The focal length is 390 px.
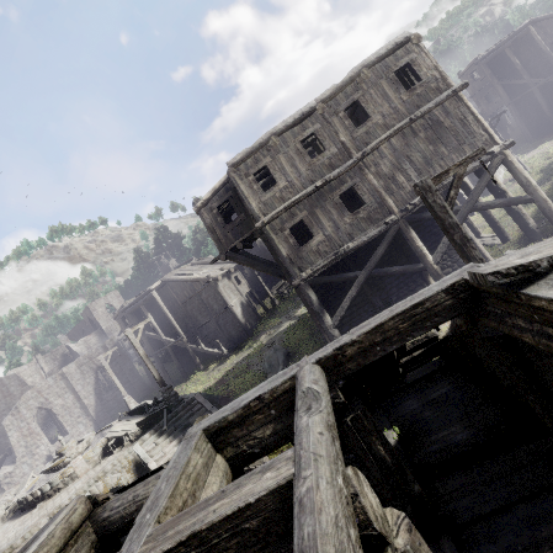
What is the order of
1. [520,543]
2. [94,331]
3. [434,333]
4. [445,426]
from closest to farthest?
[520,543] → [434,333] → [445,426] → [94,331]

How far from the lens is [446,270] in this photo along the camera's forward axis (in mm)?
18445

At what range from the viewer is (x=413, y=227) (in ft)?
60.5

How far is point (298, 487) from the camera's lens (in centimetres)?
290

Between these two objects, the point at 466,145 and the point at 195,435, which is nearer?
the point at 195,435

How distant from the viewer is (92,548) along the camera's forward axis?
18.9 feet

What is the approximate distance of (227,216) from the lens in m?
23.2

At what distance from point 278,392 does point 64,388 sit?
4127cm

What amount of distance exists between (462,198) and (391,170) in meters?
15.3

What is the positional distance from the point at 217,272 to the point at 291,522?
1373 inches

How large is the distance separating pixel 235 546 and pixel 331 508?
47.0 inches

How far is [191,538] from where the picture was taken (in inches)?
128

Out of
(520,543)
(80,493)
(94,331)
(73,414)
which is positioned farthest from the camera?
(94,331)

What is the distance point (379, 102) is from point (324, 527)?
1659 cm

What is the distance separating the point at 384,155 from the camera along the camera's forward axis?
53.1 feet

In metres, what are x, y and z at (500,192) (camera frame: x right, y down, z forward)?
(9.67, -3.67, 18.19)

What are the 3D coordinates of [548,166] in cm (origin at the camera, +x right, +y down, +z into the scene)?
(1973, -806, 3082)

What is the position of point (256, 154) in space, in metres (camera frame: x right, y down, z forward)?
(-0.89, -5.13, 16.48)

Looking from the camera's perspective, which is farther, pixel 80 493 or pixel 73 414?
pixel 73 414

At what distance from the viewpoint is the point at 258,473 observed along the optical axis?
3.51m

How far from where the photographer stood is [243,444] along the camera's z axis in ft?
18.8

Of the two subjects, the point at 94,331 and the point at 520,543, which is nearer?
the point at 520,543

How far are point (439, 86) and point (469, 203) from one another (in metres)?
4.75
